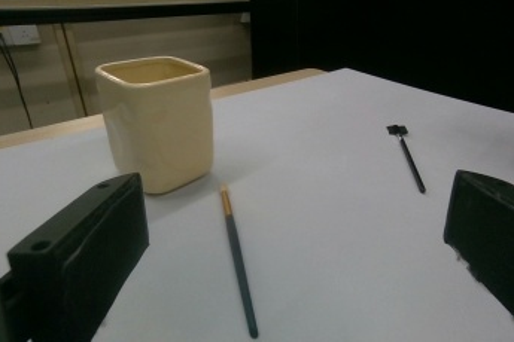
From the lens, the cup is about 0.253 m away.
The breadth of the cup is about 0.097 m.
Measured end to end, the cup is approximately 0.136 m.
